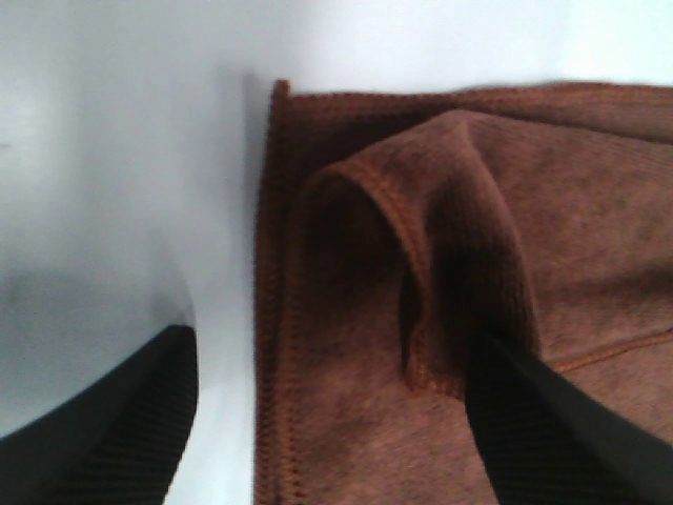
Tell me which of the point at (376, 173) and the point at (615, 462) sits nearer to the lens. The closer one is the point at (615, 462).
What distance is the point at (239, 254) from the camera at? Somewhere near 122 millimetres.
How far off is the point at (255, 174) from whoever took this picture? The camera is 118 millimetres from the point at (255, 174).
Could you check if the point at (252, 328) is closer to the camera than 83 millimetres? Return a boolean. false
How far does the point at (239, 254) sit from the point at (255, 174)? They're about 19 millimetres apart.
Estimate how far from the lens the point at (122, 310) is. Roughly 115 millimetres.
